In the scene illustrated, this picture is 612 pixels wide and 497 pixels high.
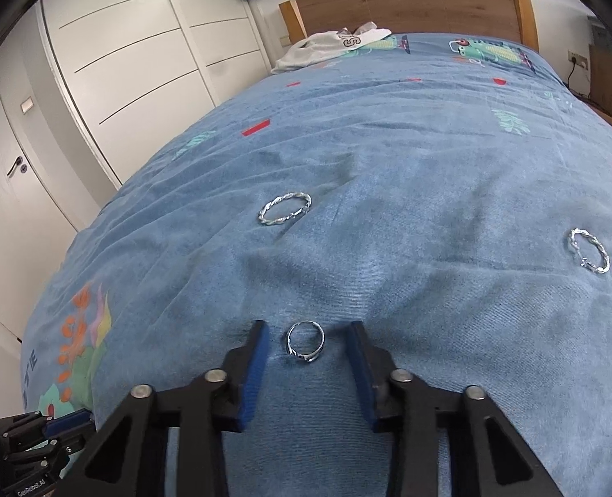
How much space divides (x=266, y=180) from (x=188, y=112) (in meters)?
1.201

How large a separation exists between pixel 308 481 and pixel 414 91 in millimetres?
456

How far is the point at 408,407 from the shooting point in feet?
0.190

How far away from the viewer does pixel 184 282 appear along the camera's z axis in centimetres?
16.0

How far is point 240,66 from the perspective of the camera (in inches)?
50.69

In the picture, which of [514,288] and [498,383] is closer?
[498,383]

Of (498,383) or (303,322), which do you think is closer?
(498,383)

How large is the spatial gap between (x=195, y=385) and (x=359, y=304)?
79 millimetres

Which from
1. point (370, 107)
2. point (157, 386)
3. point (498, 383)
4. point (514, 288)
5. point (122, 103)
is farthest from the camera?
point (122, 103)

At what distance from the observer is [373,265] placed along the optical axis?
0.125 m

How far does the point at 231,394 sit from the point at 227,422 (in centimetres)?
1.0

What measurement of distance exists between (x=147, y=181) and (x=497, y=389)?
52.5cm

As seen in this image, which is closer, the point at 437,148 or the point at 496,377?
the point at 496,377

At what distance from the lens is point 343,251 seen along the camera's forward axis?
0.449ft

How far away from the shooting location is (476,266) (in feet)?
0.346

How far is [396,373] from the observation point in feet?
0.245

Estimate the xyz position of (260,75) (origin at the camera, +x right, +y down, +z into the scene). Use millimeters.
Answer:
(-323, -1232, 1466)

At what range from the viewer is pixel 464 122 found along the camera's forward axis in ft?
0.698

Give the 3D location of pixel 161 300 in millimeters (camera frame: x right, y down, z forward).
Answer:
(-102, 35, 156)

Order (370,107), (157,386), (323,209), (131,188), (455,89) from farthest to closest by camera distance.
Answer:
(131,188) > (455,89) > (370,107) > (323,209) > (157,386)

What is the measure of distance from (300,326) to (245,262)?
0.192 feet

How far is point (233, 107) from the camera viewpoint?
58.7cm

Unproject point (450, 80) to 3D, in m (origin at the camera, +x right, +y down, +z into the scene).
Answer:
(0.278, -0.333, 0.353)
